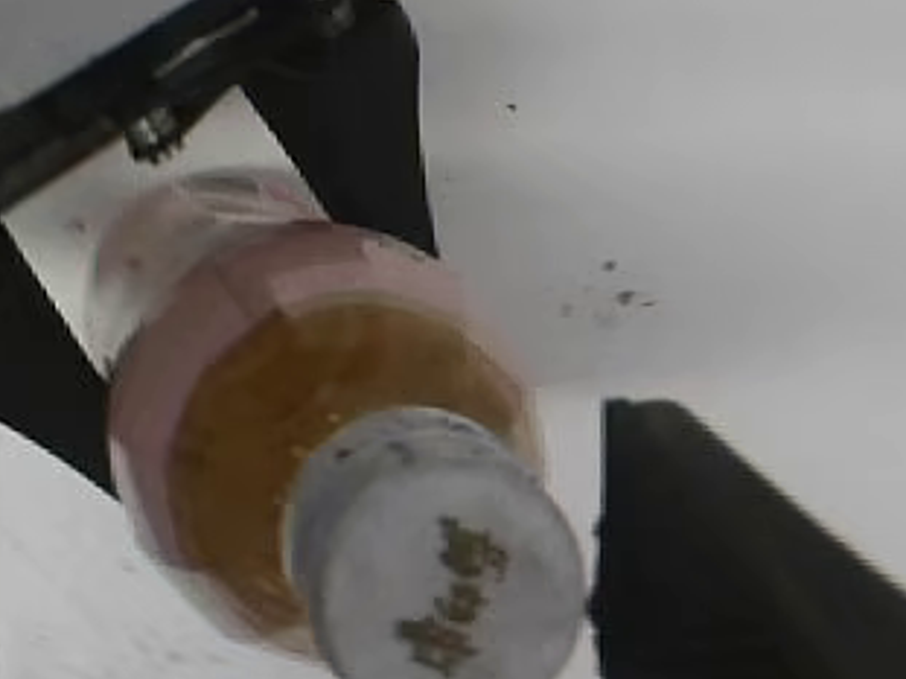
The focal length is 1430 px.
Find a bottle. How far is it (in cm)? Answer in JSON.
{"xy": [324, 447], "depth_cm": 16.3}
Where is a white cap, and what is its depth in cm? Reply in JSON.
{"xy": [435, 560], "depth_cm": 14.7}
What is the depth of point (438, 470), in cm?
14.8
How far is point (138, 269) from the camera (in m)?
0.253
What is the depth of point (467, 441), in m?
0.155
